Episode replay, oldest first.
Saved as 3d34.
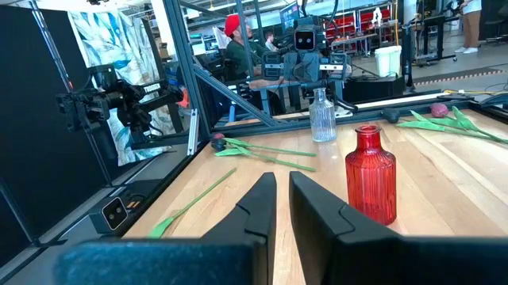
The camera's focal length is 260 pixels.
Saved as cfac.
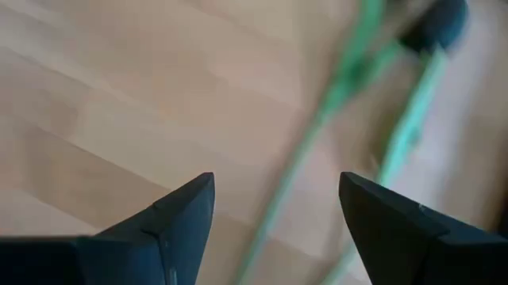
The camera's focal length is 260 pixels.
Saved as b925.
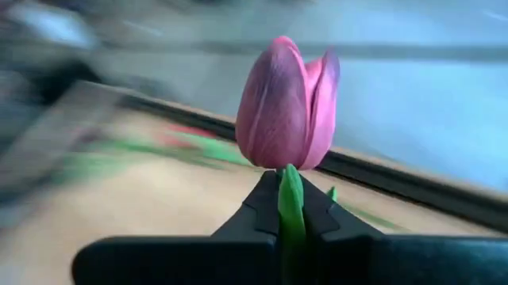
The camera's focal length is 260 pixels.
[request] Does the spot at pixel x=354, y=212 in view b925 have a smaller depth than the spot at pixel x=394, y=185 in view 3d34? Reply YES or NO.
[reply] YES
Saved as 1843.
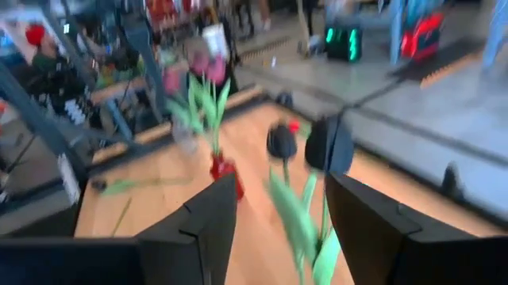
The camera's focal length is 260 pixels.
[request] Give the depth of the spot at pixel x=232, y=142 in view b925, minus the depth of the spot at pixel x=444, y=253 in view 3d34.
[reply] 38.3 centimetres
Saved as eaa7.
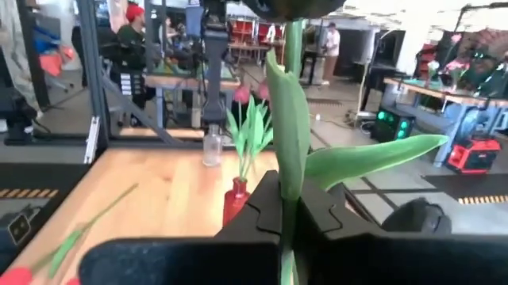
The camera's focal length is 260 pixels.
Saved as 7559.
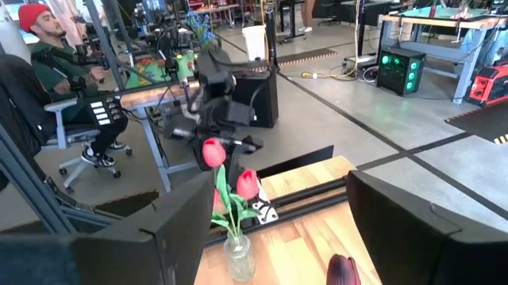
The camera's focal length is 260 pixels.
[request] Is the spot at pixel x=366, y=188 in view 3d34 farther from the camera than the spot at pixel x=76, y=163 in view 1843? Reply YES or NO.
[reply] NO
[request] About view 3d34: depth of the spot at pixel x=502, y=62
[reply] Around 365.5 centimetres
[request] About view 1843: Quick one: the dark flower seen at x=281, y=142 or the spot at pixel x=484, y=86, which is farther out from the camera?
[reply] The spot at pixel x=484, y=86
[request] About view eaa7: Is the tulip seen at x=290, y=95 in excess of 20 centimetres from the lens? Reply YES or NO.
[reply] NO
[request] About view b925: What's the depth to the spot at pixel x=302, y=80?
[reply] Around 9.6 centimetres
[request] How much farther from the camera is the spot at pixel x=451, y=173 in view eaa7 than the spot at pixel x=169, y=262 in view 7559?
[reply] 280.2 centimetres
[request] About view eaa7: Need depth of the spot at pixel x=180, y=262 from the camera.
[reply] Around 3.4 centimetres
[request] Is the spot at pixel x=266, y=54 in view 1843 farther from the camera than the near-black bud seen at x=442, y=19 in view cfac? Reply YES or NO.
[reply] YES
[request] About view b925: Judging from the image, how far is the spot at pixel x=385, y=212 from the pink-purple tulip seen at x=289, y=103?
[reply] Around 21.2 centimetres
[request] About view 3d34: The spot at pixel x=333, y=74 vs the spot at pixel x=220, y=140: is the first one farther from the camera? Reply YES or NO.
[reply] NO
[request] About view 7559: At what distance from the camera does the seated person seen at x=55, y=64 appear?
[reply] Around 170.8 centimetres
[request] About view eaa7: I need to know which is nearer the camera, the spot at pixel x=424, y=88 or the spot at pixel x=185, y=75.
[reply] The spot at pixel x=185, y=75
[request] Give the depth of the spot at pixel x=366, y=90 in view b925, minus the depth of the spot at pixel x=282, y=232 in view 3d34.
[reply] 112.5 centimetres
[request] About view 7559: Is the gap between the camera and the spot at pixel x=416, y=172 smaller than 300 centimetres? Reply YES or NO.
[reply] YES
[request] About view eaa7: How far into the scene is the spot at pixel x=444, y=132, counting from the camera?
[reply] Around 295.1 centimetres
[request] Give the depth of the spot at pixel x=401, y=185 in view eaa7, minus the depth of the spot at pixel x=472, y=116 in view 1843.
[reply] 59.7 centimetres
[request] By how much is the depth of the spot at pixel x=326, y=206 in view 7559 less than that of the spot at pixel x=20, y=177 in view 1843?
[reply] 217.3 centimetres
